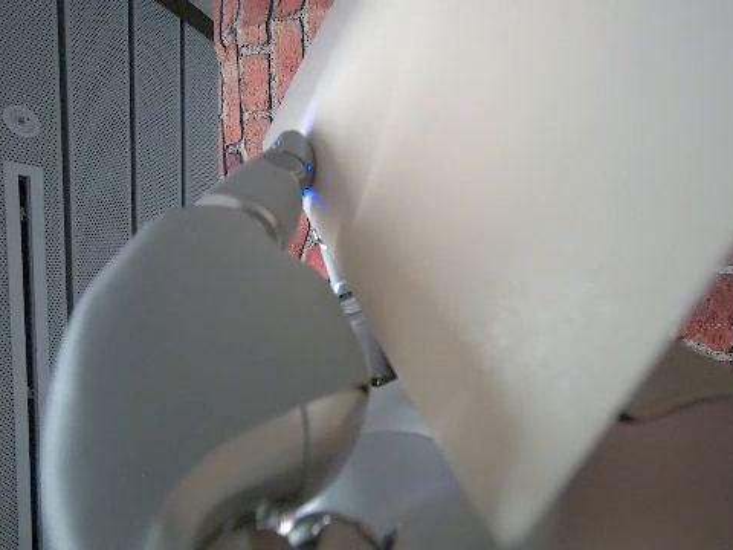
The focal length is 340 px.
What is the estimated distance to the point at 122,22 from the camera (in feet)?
3.918

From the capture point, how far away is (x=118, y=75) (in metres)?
1.185

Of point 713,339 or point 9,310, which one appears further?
point 9,310

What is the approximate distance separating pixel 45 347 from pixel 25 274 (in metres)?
0.199

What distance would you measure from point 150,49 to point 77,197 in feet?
1.896

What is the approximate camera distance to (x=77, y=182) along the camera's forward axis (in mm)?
1084

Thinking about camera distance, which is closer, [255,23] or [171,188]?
[255,23]

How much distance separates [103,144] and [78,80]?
0.555 ft

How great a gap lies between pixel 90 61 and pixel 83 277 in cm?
61.8

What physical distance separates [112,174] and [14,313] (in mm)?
471

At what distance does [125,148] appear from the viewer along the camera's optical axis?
121.2 centimetres

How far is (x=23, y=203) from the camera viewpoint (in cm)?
97.1

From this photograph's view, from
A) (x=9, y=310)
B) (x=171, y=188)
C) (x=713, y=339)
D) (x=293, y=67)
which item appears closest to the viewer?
(x=713, y=339)

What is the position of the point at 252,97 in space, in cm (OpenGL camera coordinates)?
(-20.4, 29.5, -63.1)

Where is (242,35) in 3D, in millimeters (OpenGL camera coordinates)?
(-220, 391, -625)

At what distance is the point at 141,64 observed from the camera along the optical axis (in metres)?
1.255

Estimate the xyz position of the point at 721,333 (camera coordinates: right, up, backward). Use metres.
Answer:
(0.426, -0.065, -0.389)

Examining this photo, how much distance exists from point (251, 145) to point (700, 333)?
724 mm

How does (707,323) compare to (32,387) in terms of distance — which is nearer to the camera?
(707,323)

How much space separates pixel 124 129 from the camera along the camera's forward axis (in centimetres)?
120.6

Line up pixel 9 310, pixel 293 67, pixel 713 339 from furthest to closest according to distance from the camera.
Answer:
pixel 9 310, pixel 293 67, pixel 713 339

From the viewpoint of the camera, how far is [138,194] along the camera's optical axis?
4.123 feet

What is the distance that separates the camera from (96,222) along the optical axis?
1134 millimetres
